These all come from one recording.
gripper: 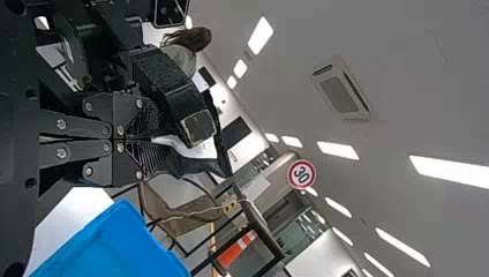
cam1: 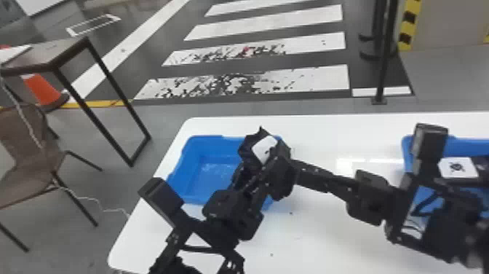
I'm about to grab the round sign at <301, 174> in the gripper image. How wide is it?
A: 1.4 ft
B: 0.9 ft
A
